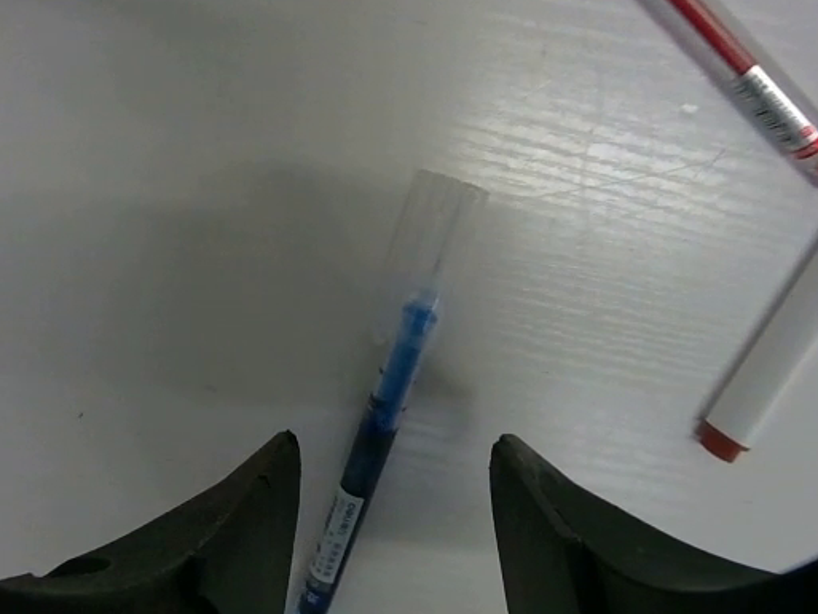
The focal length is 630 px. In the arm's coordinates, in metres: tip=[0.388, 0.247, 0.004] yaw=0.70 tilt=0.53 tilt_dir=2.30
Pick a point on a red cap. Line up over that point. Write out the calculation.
Red cap: pixel (723, 442)
Going straight down, the gripper lands at: (396, 425)
Gap right in the image ≈ 0.085 m
Gap up in the image ≈ -0.006 m
Image right, in the arm's axes = (cos(yaw), sin(yaw)) = (cos(0.70), sin(0.70)) = (0.765, 0.644)
Image up, in the arm's axes = (-sin(yaw), cos(yaw)) = (-0.644, 0.765)
Move = gap right × image right + gap up × image up = 0.085 × (0.765, 0.644) + (-0.006) × (-0.644, 0.765) = (0.069, 0.050) m
Target = tip + move = (0.388, 0.247) + (0.069, 0.050) = (0.457, 0.297) m
Length of the move = √(0.069² + 0.050²) = 0.085 m
Lined up to begin with (within 0.02 m)? 0.085 ≥ 0.02, so no
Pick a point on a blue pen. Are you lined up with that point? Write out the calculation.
Blue pen: pixel (364, 490)
Going straight down, the gripper lands at: (396, 425)
Gap right in the image ≈ -0.008 m
Gap up in the image ≈ -0.019 m
Image right, in the arm's axes = (cos(yaw), sin(yaw)) = (cos(0.70), sin(0.70)) = (0.765, 0.644)
Image up, in the arm's axes = (-sin(yaw), cos(yaw)) = (-0.644, 0.765)
Move = gap right × image right + gap up × image up = -0.008 × (0.765, 0.644) + (-0.019) × (-0.644, 0.765) = (0.006, -0.020) m
Target = tip + move = (0.388, 0.247) + (0.006, -0.020) = (0.394, 0.227) m
Length of the move = √(0.006² + (-0.020)²) = 0.021 m
Lined up (within 0.02 m)? 0.021 ≥ 0.02, so no
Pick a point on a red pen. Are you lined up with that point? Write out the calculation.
Red pen: pixel (737, 67)
Going straight down, the gripper lands at: (396, 425)
Gap right in the image ≈ 0.074 m
Gap up in the image ≈ 0.083 m
Image right, in the arm's axes = (cos(yaw), sin(yaw)) = (cos(0.70), sin(0.70)) = (0.765, 0.644)
Image up, in the arm's axes = (-sin(yaw), cos(yaw)) = (-0.644, 0.765)
Move = gap right × image right + gap up × image up = 0.074 × (0.765, 0.644) + 0.083 × (-0.644, 0.765) = (0.003, 0.111) m
Target = tip + move = (0.388, 0.247) + (0.003, 0.111) = (0.391, 0.358) m
Length of the move = √(0.003² + 0.111²) = 0.111 m
Lined up (within 0.02 m)? 0.111 ≥ 0.02, so no
